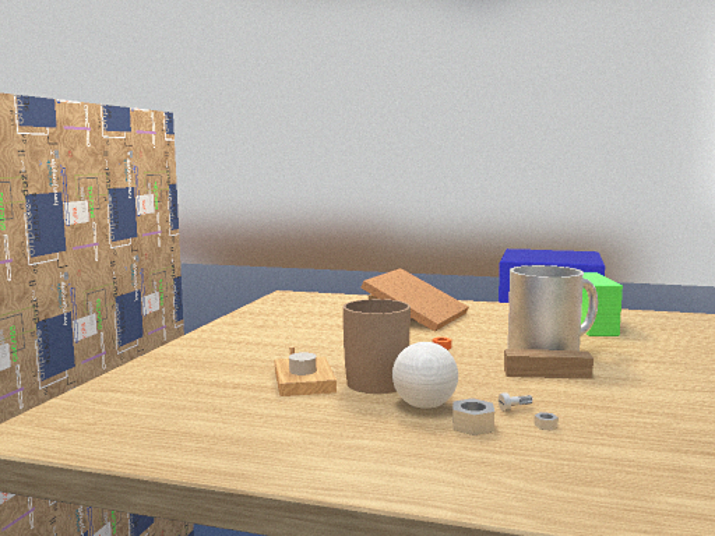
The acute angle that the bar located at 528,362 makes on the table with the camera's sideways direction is 6 deg.
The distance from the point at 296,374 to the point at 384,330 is 0.097 metres.
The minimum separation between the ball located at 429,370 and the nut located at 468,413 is 0.012 metres.
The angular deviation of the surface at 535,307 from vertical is 0 deg.
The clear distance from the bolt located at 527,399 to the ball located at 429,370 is 0.037 metres.
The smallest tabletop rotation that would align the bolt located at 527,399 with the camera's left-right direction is 14 deg.
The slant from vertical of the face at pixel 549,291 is 0 deg.
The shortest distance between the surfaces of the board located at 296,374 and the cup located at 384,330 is 0.012 metres.
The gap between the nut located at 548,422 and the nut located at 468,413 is 0.033 metres.
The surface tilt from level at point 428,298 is 23 deg.
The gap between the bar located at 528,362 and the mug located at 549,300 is 0.005 metres.
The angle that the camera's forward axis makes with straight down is 81 deg.
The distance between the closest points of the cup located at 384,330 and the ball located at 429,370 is 0.013 metres.
